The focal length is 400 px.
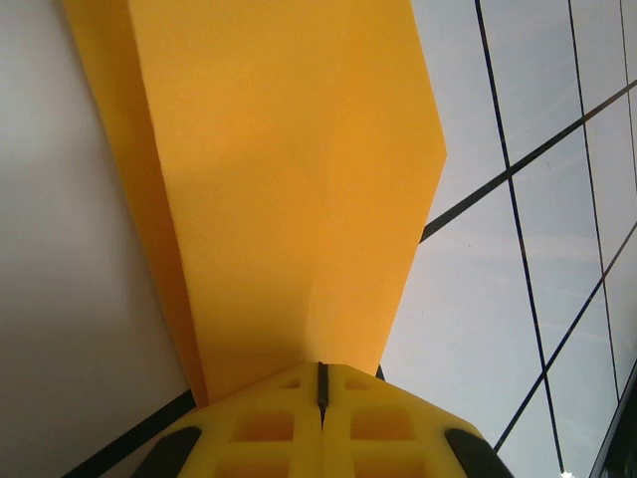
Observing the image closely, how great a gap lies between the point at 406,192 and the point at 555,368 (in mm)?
151

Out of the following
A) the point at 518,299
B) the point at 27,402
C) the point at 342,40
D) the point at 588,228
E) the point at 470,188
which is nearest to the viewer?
the point at 27,402

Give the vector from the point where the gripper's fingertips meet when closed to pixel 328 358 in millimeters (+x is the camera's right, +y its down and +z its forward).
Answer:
(2, -5, 3)

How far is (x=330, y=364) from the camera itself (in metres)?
0.09

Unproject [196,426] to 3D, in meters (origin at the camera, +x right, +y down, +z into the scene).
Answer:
(-0.020, 0.031, 0.065)

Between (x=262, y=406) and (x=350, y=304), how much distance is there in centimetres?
3.8

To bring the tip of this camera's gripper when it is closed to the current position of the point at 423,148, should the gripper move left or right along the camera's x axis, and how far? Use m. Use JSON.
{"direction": "right", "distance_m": 0.032}

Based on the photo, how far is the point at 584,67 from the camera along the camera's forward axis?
8.68 inches

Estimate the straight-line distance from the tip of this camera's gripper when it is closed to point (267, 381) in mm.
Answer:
18

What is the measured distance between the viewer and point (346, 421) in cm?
6.7

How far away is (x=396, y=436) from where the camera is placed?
2.85 inches

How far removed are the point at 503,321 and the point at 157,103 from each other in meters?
0.15

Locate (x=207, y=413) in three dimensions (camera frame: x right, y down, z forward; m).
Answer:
(-0.019, 0.030, 0.069)

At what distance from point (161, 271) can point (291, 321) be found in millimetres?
30

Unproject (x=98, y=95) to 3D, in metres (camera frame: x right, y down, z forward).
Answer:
(-0.037, -0.025, 0.065)

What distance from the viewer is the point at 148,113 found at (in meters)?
0.07

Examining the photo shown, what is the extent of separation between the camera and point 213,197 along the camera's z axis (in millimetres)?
74

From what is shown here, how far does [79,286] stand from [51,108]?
0.096ft

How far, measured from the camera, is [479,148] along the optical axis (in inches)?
5.82

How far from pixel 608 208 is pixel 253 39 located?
0.883 feet

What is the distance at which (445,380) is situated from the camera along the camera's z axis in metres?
0.14

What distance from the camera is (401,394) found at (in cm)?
7.5

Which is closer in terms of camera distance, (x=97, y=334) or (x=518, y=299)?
(x=97, y=334)

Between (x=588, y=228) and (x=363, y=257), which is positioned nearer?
(x=363, y=257)

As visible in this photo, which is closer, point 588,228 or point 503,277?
point 503,277

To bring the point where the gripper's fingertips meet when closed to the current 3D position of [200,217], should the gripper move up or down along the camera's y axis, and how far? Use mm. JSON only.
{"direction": "up", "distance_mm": 39}

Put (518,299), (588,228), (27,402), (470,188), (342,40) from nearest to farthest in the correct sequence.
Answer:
(27,402)
(342,40)
(470,188)
(518,299)
(588,228)
